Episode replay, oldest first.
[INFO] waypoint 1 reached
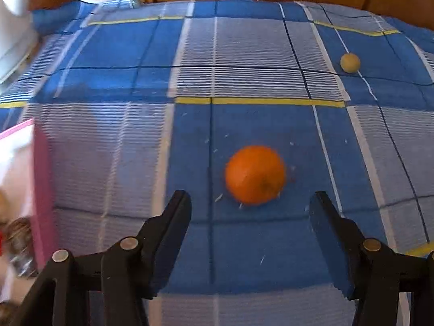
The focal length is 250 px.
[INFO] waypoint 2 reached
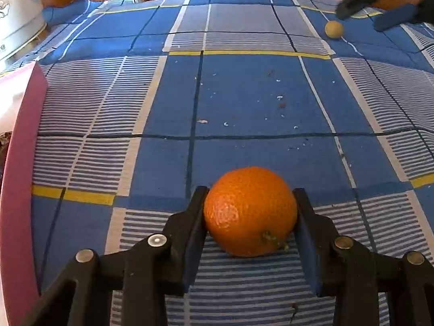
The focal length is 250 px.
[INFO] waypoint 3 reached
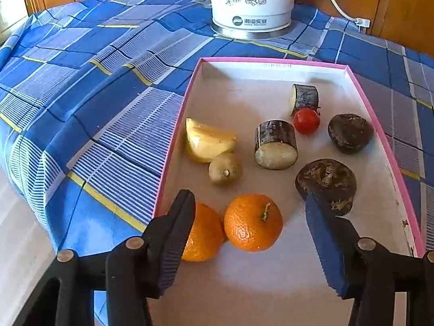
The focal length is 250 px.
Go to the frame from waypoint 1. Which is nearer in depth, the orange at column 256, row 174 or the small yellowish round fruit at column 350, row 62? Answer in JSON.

{"result": "orange"}

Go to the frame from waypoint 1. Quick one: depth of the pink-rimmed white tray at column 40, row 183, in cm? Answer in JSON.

{"result_cm": 13.2}

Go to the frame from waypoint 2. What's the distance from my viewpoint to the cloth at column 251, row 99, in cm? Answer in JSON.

{"result_cm": 18.7}

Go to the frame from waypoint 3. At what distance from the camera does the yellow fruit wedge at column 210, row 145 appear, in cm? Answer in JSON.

{"result_cm": 20.1}

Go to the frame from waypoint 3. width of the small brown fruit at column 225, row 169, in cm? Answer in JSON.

{"result_cm": 2.6}

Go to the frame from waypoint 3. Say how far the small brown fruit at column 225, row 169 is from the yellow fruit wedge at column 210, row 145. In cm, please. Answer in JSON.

{"result_cm": 2.7}

